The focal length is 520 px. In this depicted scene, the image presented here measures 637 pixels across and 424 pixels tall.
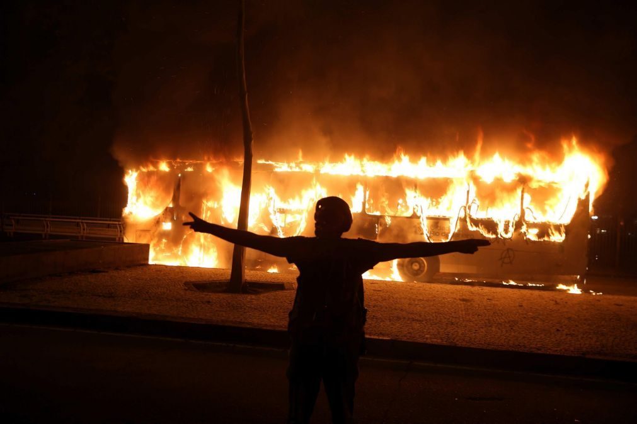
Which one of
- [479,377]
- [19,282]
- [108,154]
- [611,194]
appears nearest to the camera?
[479,377]

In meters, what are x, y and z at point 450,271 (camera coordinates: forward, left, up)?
(13.29, -3.38, -1.52)

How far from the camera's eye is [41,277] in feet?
34.5

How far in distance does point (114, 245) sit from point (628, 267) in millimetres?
19945

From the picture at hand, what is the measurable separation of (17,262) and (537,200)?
38.6 ft

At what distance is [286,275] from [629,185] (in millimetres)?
17785

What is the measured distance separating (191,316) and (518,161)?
10.5m

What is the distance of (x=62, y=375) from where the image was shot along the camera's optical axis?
199 inches

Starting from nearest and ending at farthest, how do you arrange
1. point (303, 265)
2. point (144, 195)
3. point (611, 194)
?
1. point (303, 265)
2. point (144, 195)
3. point (611, 194)

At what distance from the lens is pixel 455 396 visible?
16.0ft

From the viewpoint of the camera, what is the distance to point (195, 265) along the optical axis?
50.5ft

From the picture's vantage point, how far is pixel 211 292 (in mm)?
9781

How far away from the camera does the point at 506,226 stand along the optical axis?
1305 centimetres

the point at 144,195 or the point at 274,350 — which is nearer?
the point at 274,350

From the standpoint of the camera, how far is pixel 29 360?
545 cm

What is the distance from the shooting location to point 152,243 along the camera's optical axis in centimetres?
1566

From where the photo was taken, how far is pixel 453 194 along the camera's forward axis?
1350cm

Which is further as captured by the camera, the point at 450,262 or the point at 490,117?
the point at 490,117

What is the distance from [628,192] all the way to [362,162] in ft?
49.2

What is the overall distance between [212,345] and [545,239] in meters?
9.48

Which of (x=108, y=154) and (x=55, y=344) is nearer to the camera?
(x=55, y=344)

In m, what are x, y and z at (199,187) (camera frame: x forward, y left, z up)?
(15.44, 3.53, 0.74)

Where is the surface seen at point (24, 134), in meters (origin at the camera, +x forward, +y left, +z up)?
(28.14, 15.92, 4.21)
